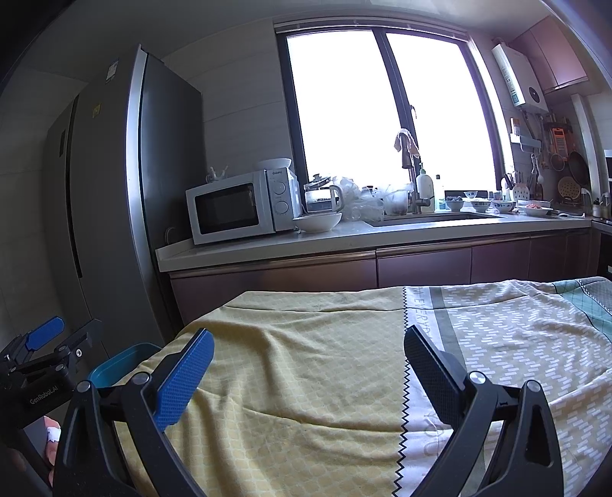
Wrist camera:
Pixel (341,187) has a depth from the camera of 1111 millimetres.
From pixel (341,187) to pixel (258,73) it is 893 millimetres.
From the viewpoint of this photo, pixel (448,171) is 1226 millimetres away.
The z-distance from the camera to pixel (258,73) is 1033 millimetres.
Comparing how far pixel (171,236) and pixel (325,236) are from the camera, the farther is pixel (171,236).
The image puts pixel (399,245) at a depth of 666 millimetres.
